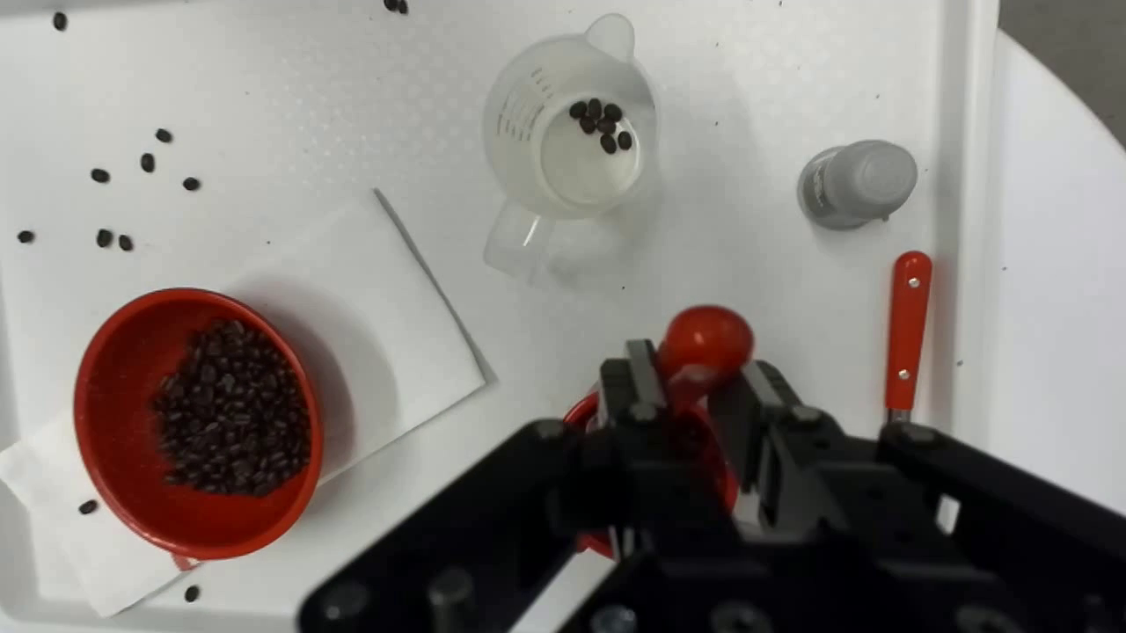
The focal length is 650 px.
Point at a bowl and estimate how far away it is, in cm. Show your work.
Pixel: (132, 396)
Edges: (132, 302), (263, 547)
Size in the image = sqrt((263 - 132)**2 + (547 - 302)**2) = 278 px
True size ~ 15.6 cm
Depth = focal length * true size / size in the image = 650 * 15.6 / 278 = 36.5 cm
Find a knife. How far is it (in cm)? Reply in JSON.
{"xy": [910, 324], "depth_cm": 34.9}
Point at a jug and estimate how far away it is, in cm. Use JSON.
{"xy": [563, 177], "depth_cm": 37.9}
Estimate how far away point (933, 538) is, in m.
0.09
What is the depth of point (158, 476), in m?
0.40
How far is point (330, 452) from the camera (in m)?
0.41
